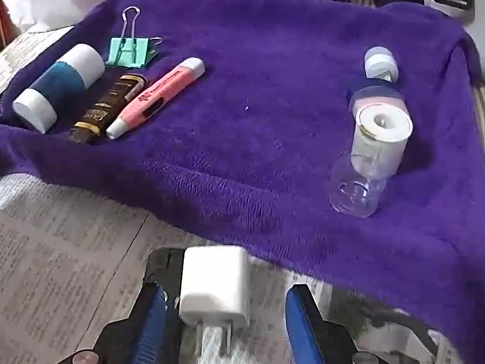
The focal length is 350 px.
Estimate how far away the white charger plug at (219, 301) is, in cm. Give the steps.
True span ≈ 2.7 cm
Edge pixels: (180, 301), (248, 301)
Apparent span = 248 - 180 = 68 px
Distance from the camera = focal length × true span / apparent span = 350 × 2.7 / 68 = 13.9 cm
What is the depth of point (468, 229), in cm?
11.8
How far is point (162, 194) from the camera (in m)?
0.161
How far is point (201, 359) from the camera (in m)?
0.142
